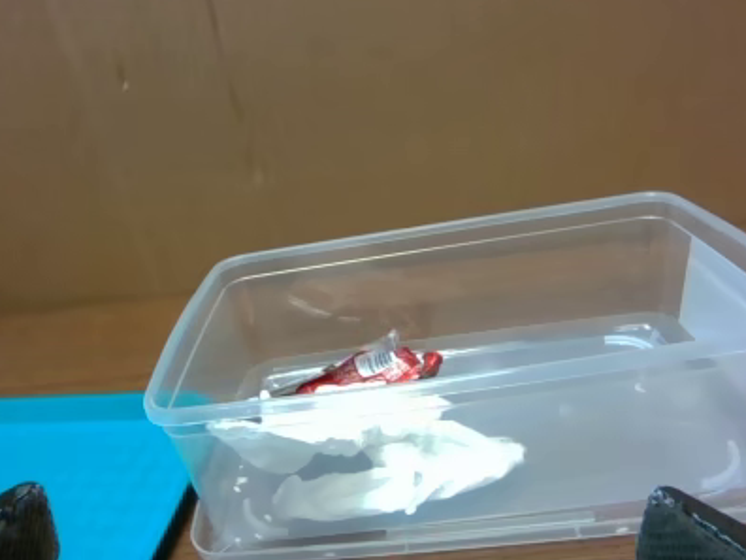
**Question:** Check: the white tissue scrap at [443, 462] lies to the left of the end effector?
Options: No | Yes
**Answer:** No

**Question:** After a 9 cm push forward along its pointing axis, is the end effector still shy of the white tissue scrap at [443, 462]?
Options: Yes | No
**Answer:** Yes

